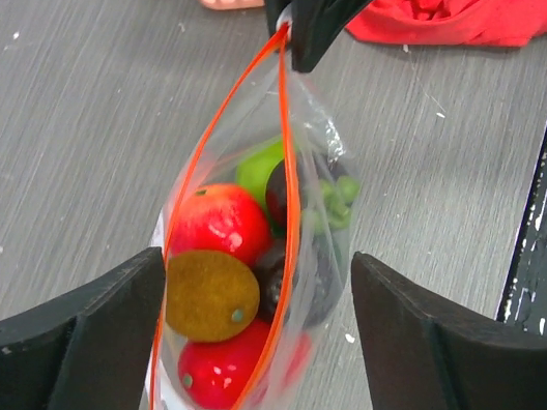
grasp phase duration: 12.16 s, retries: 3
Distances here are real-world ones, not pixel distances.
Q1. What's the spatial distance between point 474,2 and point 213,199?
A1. 11.9 in

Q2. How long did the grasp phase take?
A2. 12.16 s

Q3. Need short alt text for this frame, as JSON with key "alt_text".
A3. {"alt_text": "Wrist-camera view of a clear, orange-trimmed bag of colorful fruit-like items on a grey wood-grain surface, with dark gripper fingers in the foreground"}

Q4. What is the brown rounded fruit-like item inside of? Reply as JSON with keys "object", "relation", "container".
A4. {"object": "brown rounded fruit-like item", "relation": "in", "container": "clear bag with orange edging"}

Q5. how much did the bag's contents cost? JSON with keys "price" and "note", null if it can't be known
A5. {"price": null, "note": "can't tell the price from a photo"}

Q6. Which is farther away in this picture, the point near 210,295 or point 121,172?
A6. Point 121,172

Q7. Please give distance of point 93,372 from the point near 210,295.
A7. 5.6 in

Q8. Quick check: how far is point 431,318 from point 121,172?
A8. 15.8 in

